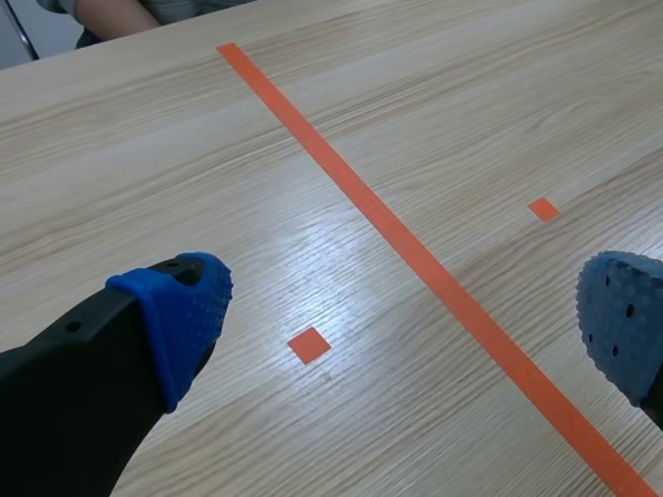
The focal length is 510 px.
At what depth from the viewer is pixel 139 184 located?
405 mm

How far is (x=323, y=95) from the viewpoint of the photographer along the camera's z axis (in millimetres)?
475

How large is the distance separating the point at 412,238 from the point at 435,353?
0.093 m

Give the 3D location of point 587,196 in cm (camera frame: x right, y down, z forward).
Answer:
(21.0, -4.3, 40.5)

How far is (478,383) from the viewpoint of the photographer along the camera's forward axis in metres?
0.307

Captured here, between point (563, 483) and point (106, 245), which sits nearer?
point (563, 483)

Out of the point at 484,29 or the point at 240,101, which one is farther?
the point at 484,29

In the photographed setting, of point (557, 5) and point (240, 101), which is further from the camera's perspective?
point (557, 5)

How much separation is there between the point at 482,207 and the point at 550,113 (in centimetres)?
14.9

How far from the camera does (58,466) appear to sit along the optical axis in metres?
0.075

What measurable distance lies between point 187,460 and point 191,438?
1.2cm

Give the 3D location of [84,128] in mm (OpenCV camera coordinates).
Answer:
(-207, -101, 442)

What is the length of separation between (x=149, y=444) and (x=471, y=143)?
338 millimetres

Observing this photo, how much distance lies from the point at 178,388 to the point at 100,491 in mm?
23

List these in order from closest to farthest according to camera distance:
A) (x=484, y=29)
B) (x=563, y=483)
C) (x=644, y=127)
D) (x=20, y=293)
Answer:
(x=563, y=483) < (x=20, y=293) < (x=644, y=127) < (x=484, y=29)

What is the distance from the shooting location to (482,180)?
41.3 cm

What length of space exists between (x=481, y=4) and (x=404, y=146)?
0.891 ft

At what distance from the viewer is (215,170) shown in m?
0.415

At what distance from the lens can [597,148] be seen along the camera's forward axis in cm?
44.0

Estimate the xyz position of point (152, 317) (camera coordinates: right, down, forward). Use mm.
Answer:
(-32, 12, 92)

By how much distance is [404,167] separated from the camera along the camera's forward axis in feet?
1.381

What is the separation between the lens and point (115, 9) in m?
0.717

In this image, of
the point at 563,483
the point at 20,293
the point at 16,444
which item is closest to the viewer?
the point at 16,444
